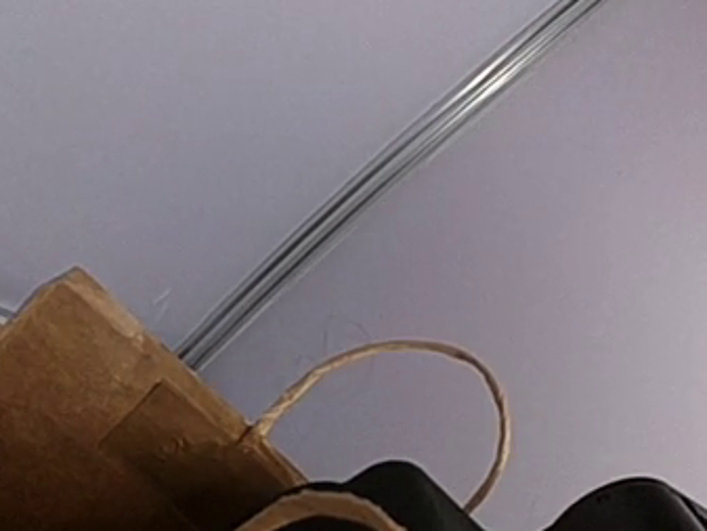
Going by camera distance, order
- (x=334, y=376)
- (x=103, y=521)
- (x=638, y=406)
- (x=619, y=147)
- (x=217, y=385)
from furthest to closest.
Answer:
(x=217, y=385)
(x=334, y=376)
(x=619, y=147)
(x=638, y=406)
(x=103, y=521)

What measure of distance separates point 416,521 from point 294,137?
70.2 centimetres

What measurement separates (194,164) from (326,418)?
34.2 cm

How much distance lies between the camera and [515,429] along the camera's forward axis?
0.74 metres

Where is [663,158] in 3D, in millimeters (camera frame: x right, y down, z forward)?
(357, -130, 764)

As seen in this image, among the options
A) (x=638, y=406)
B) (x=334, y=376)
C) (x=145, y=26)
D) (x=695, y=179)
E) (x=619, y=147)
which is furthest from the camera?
(x=334, y=376)

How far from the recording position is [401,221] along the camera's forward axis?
0.90 meters

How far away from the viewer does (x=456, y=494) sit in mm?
741

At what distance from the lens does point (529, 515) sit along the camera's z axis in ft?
2.28

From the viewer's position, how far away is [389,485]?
17.0 centimetres

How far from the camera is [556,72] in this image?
0.87 meters

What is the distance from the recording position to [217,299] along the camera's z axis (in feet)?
3.08

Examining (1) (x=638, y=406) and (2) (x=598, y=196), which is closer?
(1) (x=638, y=406)

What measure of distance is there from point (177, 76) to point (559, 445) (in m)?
0.55

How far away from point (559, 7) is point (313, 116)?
1.196 feet

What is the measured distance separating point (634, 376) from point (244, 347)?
1.680 ft

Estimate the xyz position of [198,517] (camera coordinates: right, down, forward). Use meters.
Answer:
(-0.061, 0.095, 0.256)

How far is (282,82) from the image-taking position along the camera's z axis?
0.76m

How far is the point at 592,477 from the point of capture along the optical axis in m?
0.68

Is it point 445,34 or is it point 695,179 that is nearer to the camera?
point 695,179

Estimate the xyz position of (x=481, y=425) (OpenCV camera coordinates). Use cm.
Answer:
(14.0, 17.5, 75.7)

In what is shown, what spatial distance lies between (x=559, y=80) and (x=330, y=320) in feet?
1.40

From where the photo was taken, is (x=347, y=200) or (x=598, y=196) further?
(x=347, y=200)
